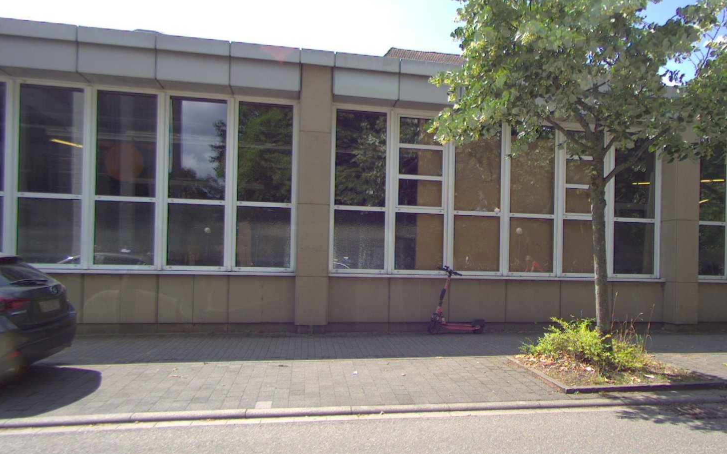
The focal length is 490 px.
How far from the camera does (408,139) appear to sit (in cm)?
960

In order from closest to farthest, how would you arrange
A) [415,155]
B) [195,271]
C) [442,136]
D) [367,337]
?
[442,136] < [367,337] < [195,271] < [415,155]

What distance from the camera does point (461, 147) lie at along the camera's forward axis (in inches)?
387

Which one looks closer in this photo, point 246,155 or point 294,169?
point 294,169

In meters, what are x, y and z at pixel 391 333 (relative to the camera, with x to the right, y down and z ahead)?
(0.50, 1.80, 8.58)

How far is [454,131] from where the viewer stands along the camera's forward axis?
590cm

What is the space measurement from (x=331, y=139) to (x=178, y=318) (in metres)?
4.13

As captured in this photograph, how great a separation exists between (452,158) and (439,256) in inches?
74.3

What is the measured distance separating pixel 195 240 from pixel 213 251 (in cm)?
49

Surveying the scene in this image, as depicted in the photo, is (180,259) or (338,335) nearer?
(338,335)

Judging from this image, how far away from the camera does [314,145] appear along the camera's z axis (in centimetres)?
890

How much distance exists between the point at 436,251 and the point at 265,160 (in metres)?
18.2

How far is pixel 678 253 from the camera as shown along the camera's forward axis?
9.68 meters

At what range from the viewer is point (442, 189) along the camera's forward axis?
961 centimetres

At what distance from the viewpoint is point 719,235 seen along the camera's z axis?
1037 cm

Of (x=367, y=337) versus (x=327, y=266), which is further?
(x=327, y=266)

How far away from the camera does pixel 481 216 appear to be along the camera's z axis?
9.79 m

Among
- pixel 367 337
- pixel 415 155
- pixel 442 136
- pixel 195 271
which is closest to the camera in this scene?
pixel 442 136

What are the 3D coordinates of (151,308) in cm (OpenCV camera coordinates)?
(-364, 136, 879)

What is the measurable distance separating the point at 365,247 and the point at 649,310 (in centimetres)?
616

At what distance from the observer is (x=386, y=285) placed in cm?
929

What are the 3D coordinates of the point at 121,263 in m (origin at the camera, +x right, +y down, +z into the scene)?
(-4.17, 0.62, 8.90)

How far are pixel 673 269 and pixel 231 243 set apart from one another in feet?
28.9
